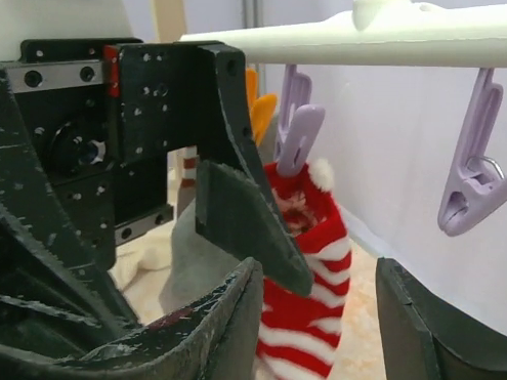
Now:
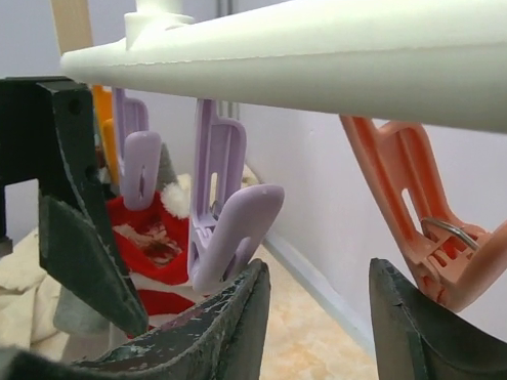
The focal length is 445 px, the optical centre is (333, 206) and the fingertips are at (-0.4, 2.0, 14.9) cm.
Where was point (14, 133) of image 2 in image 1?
[181, 97]
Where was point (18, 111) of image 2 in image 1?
[185, 74]
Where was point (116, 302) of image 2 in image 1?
[280, 260]
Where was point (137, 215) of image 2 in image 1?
[284, 182]
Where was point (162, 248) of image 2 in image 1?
[297, 215]
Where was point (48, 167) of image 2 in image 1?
[207, 131]
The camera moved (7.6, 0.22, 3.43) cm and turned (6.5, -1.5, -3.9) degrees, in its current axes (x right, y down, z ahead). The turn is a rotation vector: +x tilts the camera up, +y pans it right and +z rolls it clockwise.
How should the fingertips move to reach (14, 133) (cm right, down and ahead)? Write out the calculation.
Same point in image 1: (181, 97)
Lens distortion: small
Corrected for the turn = (181, 97) rotated by (-6.5, 1.5, 3.9) degrees = (203, 141)
Disparity in x = 203 − 14 = 189 px
Pixels from centre = 203 − 333 = -130 px
Depth = (focal length × move right − pixels from centre × move ahead) ÷ disparity = (445 × 7.6 − (-130) × 3.43) ÷ 189 = (3382 − (-445.9)) ÷ 189 = 3827.9 ÷ 189 = 20.3 cm
Right of the camera ≈ -14.8 cm
Down from the camera ≈ -3.4 cm
From the fingertips = (right, down, depth) − fingertips = (-14.8, -3.4, 20.3) − (-0.4, 2.0, 14.9) = (-14.4, -5.4, 5.4) cm
Between the fingers? no
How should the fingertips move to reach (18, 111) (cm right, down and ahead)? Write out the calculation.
Same point in image 1: (185, 74)
Lens distortion: small
Corrected for the turn = (185, 74) rotated by (-6.5, 1.5, 3.9) degrees = (209, 119)
Disparity in x = 209 − 18 = 191 px
Pixels from centre = 209 − 333 = -124 px
Depth = (focal length × move right − pixels from centre × move ahead) ÷ disparity = (445 × 7.6 − (-124) × 3.43) ÷ 191 = (3382 − (-425.32)) ÷ 191 = 3807.32 ÷ 191 = 19.9 cm
Right of the camera ≈ -14.3 cm
Down from the camera ≈ -4.3 cm
From the fingertips = (right, down, depth) − fingertips = (-14.3, -4.3, 19.9) − (-0.4, 2.0, 14.9) = (-13.9, -6.3, 5.0) cm
Between the fingers? no
